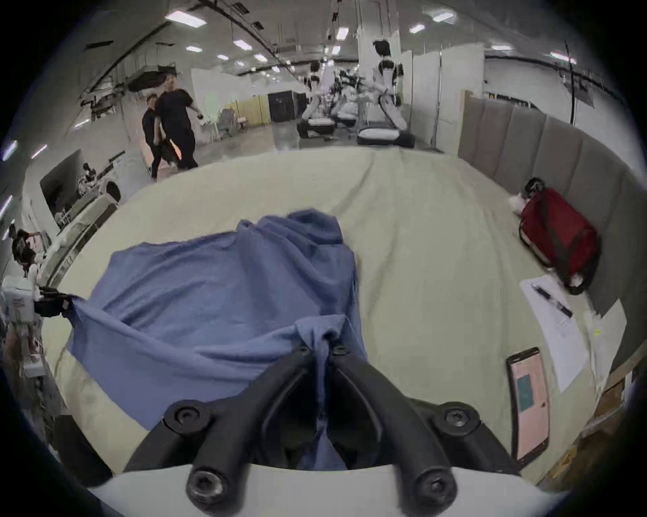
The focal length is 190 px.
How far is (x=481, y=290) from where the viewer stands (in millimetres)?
215

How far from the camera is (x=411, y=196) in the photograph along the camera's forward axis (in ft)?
1.33

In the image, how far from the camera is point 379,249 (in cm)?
28.6

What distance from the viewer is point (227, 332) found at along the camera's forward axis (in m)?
0.16

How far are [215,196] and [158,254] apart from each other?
270 millimetres

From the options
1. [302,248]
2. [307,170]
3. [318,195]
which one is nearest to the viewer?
[302,248]

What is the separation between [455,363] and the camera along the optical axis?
0.513 ft

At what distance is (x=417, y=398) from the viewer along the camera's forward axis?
140mm

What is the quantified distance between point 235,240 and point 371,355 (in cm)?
27.4

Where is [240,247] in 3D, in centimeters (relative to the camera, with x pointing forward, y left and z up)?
(27.2, 12.6, 1.8)

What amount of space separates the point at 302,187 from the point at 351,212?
17.6 centimetres

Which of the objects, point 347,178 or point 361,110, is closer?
point 347,178

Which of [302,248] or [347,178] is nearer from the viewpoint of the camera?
[302,248]

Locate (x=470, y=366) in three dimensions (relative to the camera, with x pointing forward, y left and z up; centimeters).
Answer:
(14.9, -16.3, -12.0)

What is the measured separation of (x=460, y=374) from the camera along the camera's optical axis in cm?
14.6

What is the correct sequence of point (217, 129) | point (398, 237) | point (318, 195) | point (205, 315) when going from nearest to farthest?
point (205, 315)
point (398, 237)
point (318, 195)
point (217, 129)

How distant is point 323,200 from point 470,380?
15.98 inches

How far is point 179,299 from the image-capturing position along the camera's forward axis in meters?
0.19

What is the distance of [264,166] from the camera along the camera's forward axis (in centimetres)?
64.1

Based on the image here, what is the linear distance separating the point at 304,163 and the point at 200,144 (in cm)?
703.6

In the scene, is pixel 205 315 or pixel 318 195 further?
pixel 318 195

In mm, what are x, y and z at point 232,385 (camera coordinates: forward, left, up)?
(128, 78, -108)

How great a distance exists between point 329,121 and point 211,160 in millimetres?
2432
